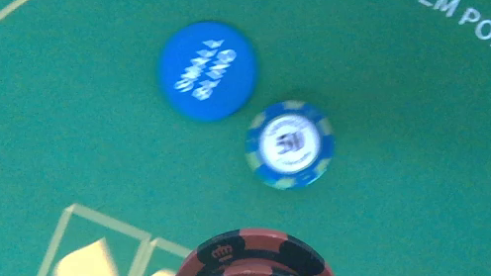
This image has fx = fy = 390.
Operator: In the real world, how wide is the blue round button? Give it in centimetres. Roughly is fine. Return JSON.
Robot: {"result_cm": 5}
